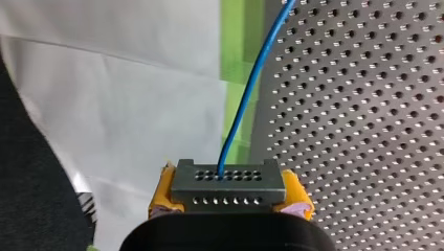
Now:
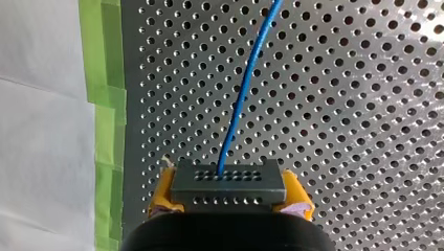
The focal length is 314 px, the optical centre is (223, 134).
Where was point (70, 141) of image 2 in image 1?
[197, 118]
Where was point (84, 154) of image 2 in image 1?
[210, 130]
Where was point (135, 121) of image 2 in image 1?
[267, 97]
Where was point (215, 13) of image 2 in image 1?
out of view
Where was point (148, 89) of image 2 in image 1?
[284, 63]
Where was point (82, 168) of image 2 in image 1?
[207, 144]
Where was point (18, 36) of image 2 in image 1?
[153, 17]
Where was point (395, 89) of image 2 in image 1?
out of view
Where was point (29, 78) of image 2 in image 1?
[161, 59]
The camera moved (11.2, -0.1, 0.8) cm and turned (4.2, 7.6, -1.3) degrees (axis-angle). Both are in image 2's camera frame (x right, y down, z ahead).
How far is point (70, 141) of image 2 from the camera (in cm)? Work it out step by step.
Match in image 1: (197, 118)
Lens distortion: small
With the camera's turn undone = (197, 118) rotated by (-4.2, -7.6, 1.3) degrees = (155, 140)
Disparity in x = 155 - 70 = 85 px
Pixels from centre = 155 - 223 = -68 px
Depth = (focal length * move right - pixels from centre * move ahead) / disparity = (314 * 11.2 - (-68) * 0.8) / 85 = (3516.8 - (-54.4)) / 85 = 3571.2 / 85 = 42.0 cm
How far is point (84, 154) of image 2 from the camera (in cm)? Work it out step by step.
Match in image 1: (210, 130)
Lens distortion: small
With the camera's turn undone = (210, 130) rotated by (-4.2, -7.6, 1.3) degrees = (168, 152)
Disparity in x = 168 - 84 = 84 px
Pixels from centre = 168 - 223 = -55 px
Depth = (focal length * move right - pixels from centre * move ahead) / disparity = (314 * 11.2 - (-55) * 0.8) / 84 = (3516.8 - (-44)) / 84 = 3560.8 / 84 = 42.4 cm
